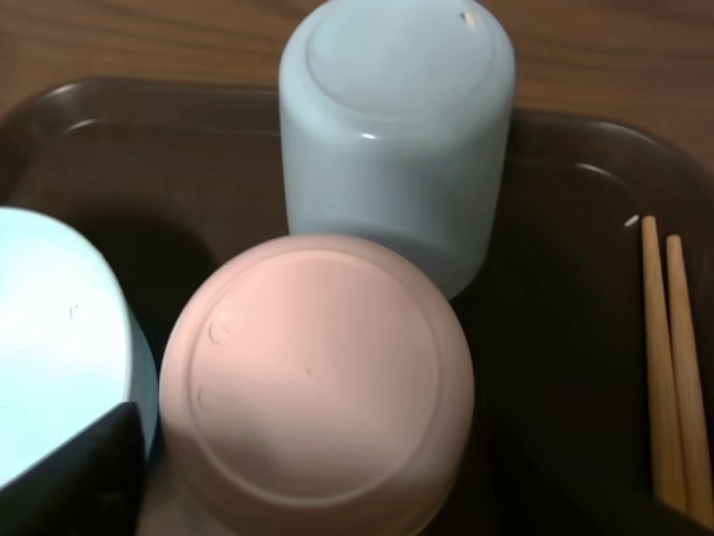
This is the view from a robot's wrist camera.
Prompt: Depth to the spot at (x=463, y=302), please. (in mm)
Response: ~176 mm.

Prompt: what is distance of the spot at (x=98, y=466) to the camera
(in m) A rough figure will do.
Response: ~0.07 m.

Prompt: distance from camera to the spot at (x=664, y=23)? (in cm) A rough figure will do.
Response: ~24 cm.

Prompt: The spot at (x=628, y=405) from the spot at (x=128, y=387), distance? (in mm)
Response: ~150 mm.

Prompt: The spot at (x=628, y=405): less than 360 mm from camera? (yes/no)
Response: Yes.

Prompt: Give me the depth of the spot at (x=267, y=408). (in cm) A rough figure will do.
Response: ~8 cm.

